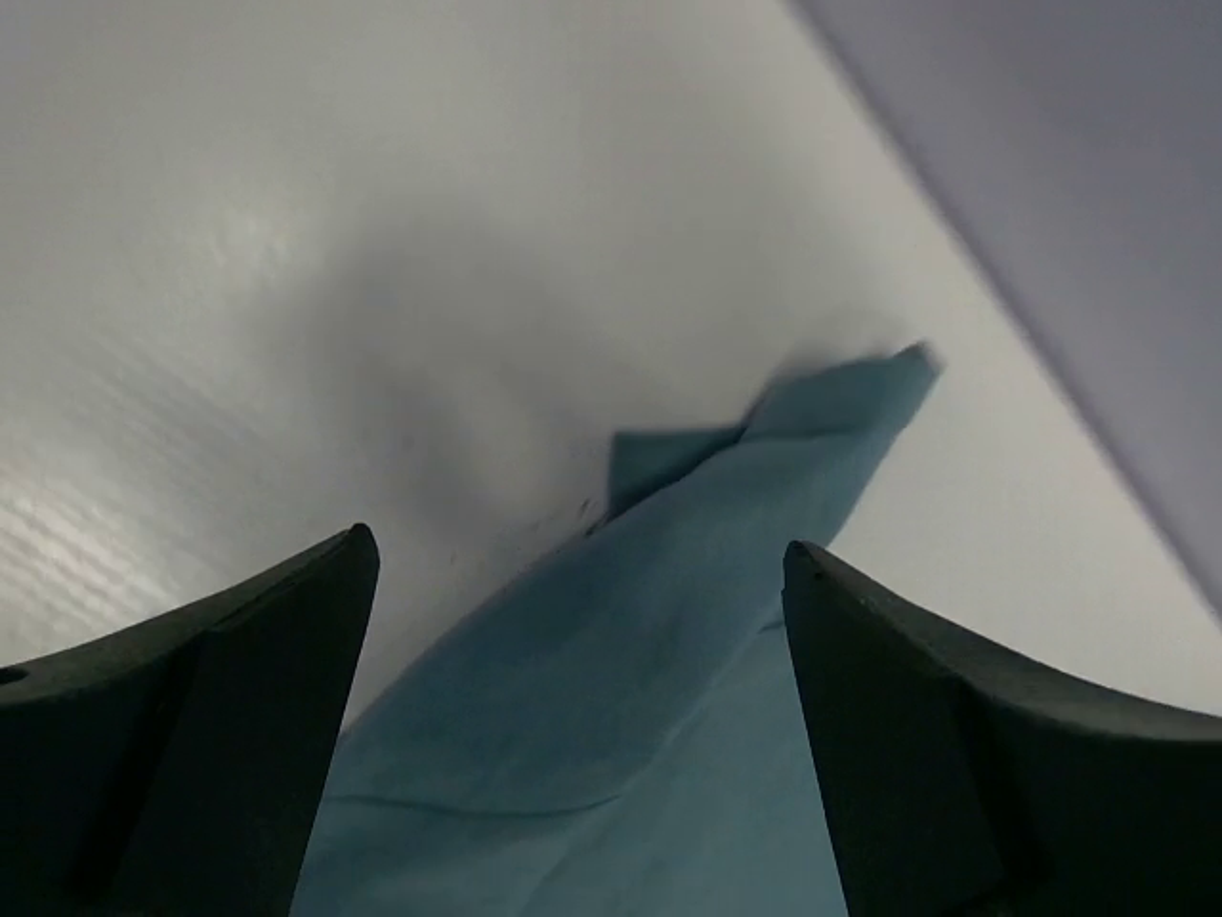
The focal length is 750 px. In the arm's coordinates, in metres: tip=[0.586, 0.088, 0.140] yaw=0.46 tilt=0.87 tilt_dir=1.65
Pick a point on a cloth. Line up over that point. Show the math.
Cloth: at (592, 753)
Where the gripper would land: (455, 485)
Gap right in the picture ≈ 0.050 m
Gap up in the picture ≈ -0.104 m
Picture right, in the arm's axes = (cos(yaw), sin(yaw)) = (cos(0.46), sin(0.46)) = (0.896, 0.444)
Picture up, in the arm's axes = (-sin(yaw), cos(yaw)) = (-0.444, 0.896)
Move = gap right × picture right + gap up × picture up = 0.050 × (0.896, 0.444) + (-0.104) × (-0.444, 0.896) = (0.091, -0.071) m
Target = tip + move = (0.586, 0.088) + (0.091, -0.071) = (0.677, 0.017) m
Length of the move = √(0.091² + (-0.071)²) = 0.115 m
Lined up already (within 0.02 m)? 0.115 ≥ 0.02, so no
